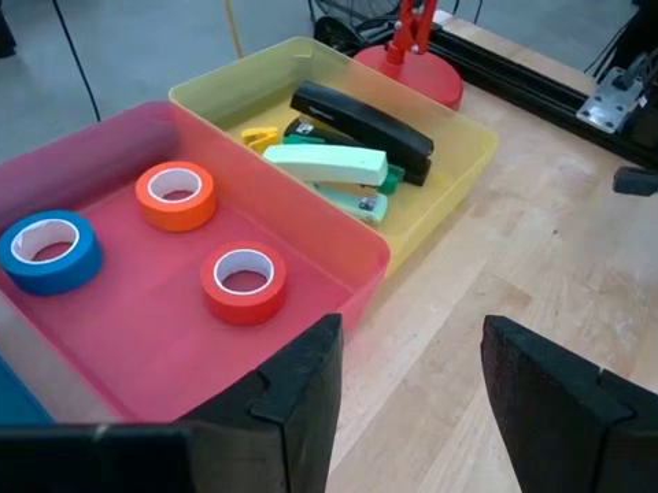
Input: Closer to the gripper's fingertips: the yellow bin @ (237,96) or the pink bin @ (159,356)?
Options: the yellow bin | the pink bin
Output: the pink bin
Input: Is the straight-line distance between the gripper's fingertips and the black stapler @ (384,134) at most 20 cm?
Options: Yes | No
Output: No
